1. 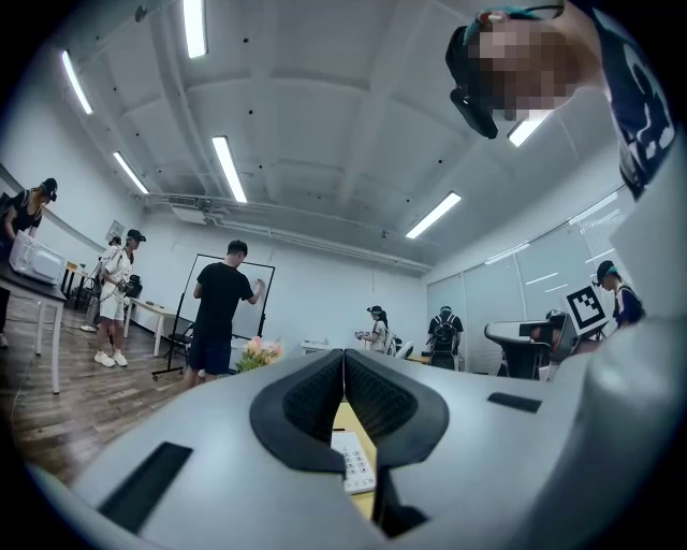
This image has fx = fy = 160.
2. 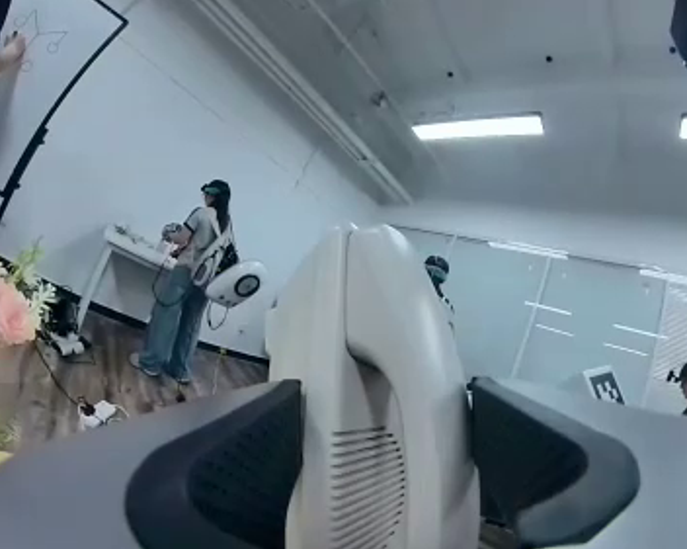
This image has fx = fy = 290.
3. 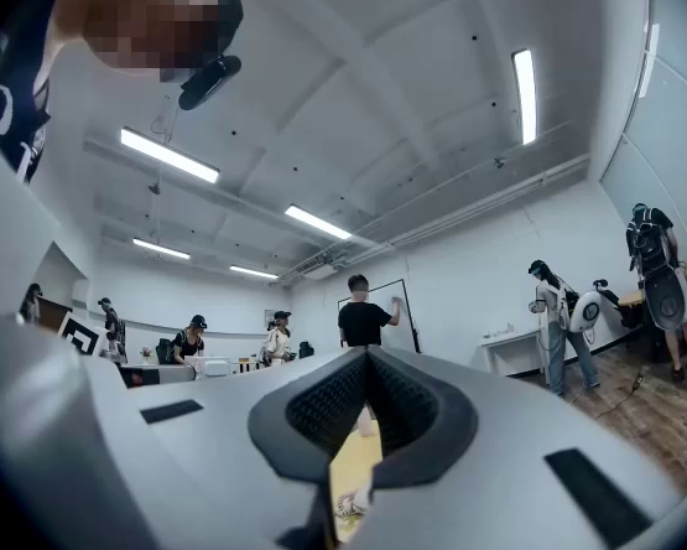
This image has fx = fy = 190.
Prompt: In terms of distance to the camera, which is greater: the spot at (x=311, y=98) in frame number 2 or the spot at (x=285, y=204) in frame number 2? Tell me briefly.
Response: I think the spot at (x=285, y=204) in frame number 2.

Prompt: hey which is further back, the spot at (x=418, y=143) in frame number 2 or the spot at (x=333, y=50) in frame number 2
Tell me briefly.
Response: The spot at (x=418, y=143) in frame number 2 sits farther back.

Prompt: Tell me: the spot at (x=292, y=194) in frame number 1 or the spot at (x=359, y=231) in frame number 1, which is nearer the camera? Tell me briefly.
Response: That's the spot at (x=292, y=194) in frame number 1.

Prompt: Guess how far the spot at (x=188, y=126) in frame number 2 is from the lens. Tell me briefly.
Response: 2.48 meters, roughly.

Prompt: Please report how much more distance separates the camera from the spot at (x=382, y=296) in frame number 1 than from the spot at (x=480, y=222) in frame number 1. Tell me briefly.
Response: 1.20 meters, approximately.

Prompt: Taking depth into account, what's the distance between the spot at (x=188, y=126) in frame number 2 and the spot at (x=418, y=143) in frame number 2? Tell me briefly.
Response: Close to 2.82 meters.

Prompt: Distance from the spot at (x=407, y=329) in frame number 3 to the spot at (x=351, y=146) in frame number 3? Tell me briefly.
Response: Roughly 2.75 meters in a straight line.

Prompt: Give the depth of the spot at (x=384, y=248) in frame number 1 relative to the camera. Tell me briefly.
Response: Roughly 4.22 meters.

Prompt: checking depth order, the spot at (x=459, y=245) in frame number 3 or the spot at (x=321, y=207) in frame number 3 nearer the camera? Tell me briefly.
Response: Should be the spot at (x=459, y=245) in frame number 3.

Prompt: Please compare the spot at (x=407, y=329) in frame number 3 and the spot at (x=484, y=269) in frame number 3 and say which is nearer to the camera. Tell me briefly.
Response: The spot at (x=407, y=329) in frame number 3, by the look of it.

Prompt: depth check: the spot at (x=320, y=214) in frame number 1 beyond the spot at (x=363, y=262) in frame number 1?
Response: No.

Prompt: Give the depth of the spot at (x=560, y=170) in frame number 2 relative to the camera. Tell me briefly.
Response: Approximately 2.71 meters.

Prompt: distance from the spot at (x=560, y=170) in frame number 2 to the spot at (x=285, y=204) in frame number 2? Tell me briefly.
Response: It's about 3.26 meters.

